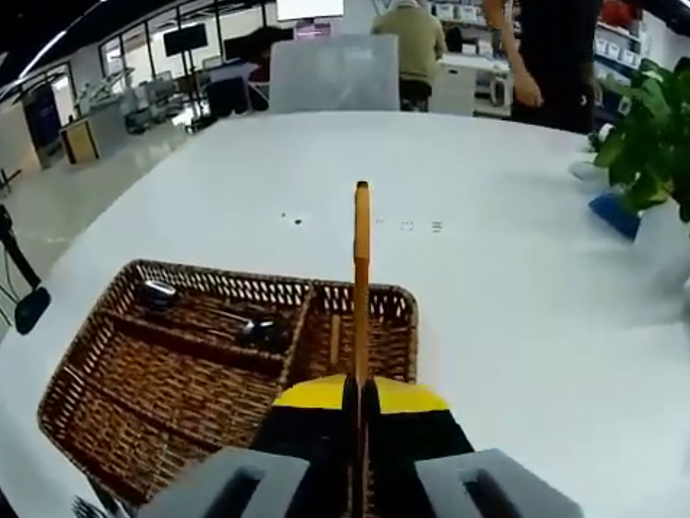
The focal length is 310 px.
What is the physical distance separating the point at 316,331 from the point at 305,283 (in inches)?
1.88

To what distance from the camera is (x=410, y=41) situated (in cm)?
162.8

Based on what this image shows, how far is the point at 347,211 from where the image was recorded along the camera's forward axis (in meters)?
0.475

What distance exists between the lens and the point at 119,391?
0.784 feet

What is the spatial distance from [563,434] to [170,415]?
0.363m

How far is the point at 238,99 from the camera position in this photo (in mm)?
3641

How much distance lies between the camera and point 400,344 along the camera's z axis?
27.8 centimetres

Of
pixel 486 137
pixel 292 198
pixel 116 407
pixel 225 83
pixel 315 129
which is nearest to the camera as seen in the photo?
pixel 116 407

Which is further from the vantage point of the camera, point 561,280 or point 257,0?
point 257,0

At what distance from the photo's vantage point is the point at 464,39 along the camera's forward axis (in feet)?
12.033

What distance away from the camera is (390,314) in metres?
0.295

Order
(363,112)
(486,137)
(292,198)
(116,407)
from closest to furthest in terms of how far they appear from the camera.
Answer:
(116,407)
(292,198)
(486,137)
(363,112)

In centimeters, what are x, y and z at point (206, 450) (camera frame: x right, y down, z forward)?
(-11.8, 16.3, 20.3)

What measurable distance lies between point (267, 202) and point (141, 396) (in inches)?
14.58

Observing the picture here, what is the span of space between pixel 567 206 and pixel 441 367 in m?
0.420

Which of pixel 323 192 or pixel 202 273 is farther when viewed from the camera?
pixel 323 192

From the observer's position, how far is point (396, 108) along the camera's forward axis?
89.1 cm

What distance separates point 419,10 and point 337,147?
5.610 ft

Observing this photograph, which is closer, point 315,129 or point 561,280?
point 561,280

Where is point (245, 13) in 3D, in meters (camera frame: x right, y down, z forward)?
(-1.734, -4.104, 3.754)

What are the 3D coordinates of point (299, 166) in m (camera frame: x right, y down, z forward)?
(-0.096, -0.193, 0.614)

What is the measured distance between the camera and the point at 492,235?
1.342 ft

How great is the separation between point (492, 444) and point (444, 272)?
0.704 feet
